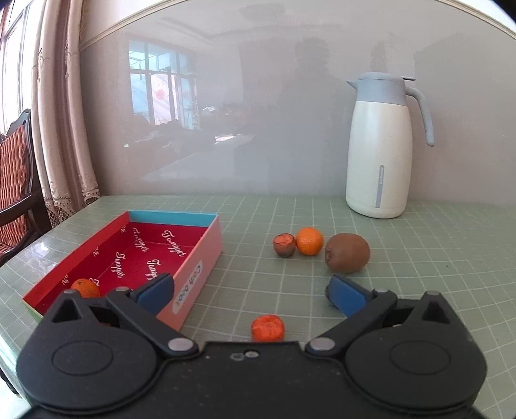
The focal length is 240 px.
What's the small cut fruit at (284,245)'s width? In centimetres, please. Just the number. 3
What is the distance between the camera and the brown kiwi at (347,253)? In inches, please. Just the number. 10
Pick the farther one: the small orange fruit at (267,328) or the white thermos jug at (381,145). white thermos jug
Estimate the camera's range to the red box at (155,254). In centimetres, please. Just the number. 35
